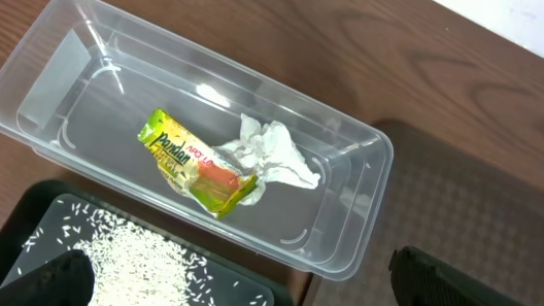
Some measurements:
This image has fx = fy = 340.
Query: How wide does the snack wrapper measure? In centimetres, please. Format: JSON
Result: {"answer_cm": 5.6}
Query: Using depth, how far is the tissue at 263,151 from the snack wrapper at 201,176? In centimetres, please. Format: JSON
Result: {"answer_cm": 6.7}
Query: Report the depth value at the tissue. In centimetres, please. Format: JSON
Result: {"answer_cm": 33.9}
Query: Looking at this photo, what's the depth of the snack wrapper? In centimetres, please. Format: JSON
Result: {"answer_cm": 33.6}
